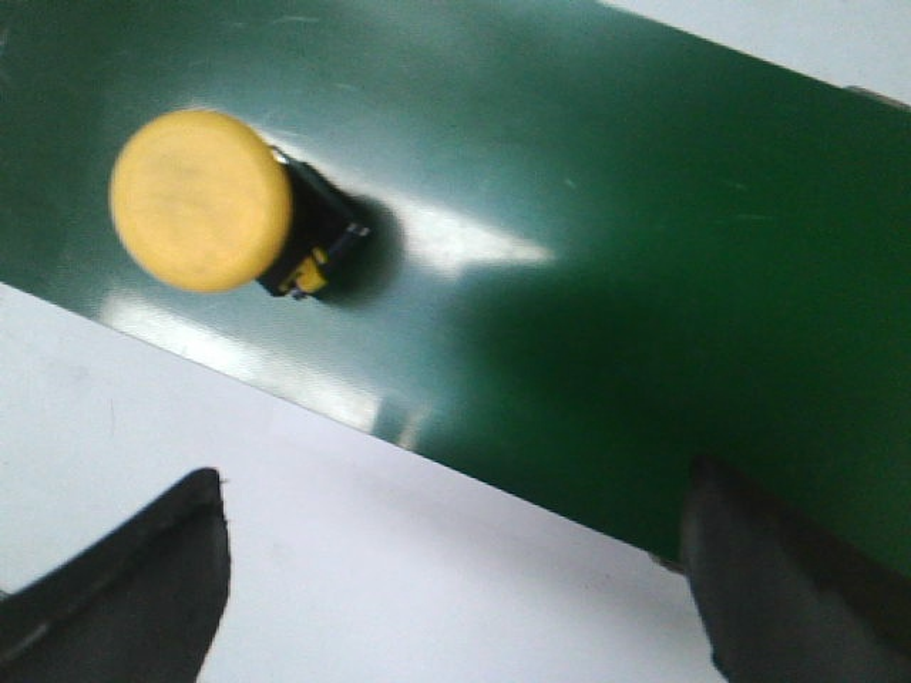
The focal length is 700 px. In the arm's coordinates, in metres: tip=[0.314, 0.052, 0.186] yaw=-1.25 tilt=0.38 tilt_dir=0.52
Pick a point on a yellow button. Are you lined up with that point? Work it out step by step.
Yellow button: at (201, 191)
Spot straight below the gripper: (492, 429)
Error right in the picture ≈ -0.058 m
Error up in the picture ≈ 0.063 m
Picture right, in the arm's axes = (cos(yaw), sin(yaw)) = (cos(-1.25), sin(-1.25)) = (0.315, -0.949)
Picture up, in the arm's axes = (-sin(yaw), cos(yaw)) = (0.949, 0.315)
Move = error right × picture right + error up × picture up = -0.058 × (0.315, -0.949) + 0.063 × (0.949, 0.315) = (0.042, 0.075) m
Goal = tip + move = (0.314, 0.052) + (0.042, 0.075) = (0.356, 0.127) m
Distance to move = √(0.042² + 0.075²) = 0.086 m
Lined up (within 0.02 m)? 0.086 ≥ 0.02, so no
